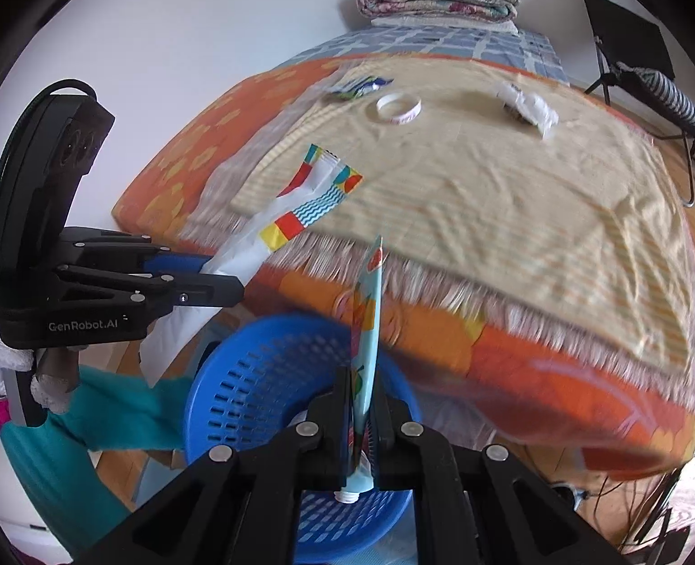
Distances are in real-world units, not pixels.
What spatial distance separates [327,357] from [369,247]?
0.183 m

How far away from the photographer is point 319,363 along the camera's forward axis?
0.380 meters

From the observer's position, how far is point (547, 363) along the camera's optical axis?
149 mm

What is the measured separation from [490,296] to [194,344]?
66.1 centimetres

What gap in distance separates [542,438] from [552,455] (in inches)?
8.80

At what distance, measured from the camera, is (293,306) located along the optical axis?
24.7 centimetres

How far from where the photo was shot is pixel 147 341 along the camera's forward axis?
0.514 feet

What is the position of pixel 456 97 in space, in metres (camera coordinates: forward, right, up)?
(0.307, 0.149, 0.263)

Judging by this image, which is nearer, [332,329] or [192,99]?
[332,329]

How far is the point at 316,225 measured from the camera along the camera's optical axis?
245mm

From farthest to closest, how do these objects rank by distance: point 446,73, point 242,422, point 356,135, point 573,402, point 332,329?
point 446,73 > point 242,422 > point 356,135 > point 332,329 > point 573,402

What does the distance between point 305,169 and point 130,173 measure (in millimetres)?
782

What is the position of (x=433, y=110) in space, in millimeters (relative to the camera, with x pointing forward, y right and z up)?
(298, 109, 224)

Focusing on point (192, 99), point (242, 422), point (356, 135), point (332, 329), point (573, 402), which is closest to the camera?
point (573, 402)

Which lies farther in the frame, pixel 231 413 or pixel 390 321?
pixel 231 413

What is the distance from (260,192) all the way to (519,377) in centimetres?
30.3

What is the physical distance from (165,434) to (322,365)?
0.292 meters

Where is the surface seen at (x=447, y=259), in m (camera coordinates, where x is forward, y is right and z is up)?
(0.198, 0.074, 0.018)

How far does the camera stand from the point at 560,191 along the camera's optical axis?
0.654 feet

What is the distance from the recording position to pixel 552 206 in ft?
0.634

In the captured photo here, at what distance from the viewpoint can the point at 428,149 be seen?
0.259 m

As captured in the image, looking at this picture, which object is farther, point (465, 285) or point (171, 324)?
point (465, 285)

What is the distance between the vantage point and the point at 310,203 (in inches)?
6.16
